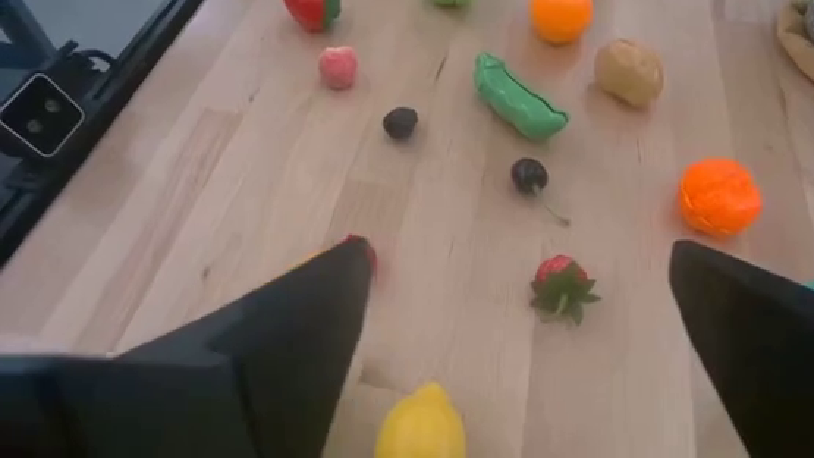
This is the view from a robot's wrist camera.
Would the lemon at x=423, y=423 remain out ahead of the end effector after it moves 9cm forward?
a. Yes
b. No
b
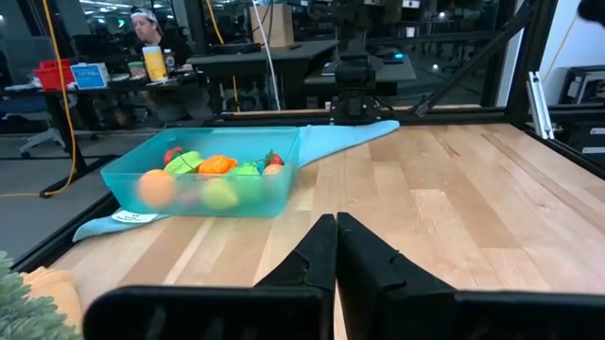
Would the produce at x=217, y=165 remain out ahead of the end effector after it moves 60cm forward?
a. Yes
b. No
b
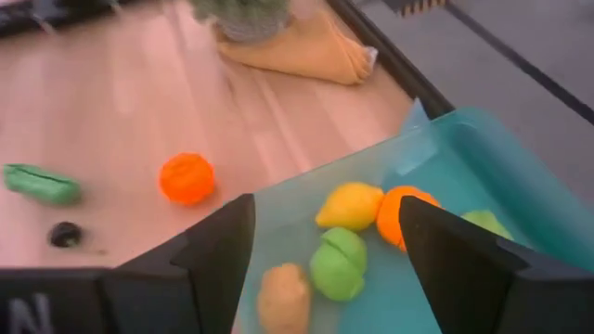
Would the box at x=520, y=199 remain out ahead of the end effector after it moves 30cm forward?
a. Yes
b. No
b
